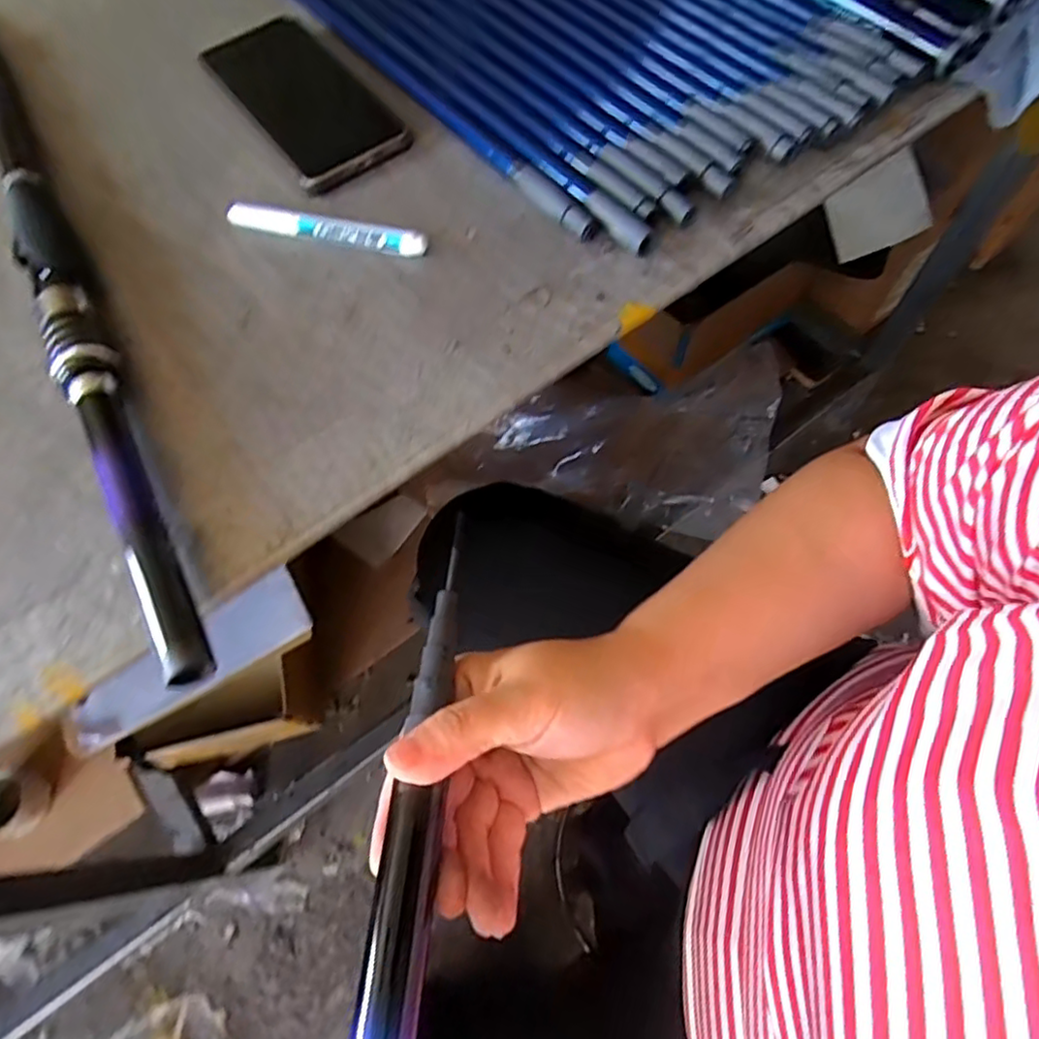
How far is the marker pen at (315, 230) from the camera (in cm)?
36.9
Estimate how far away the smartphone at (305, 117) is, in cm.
41.6
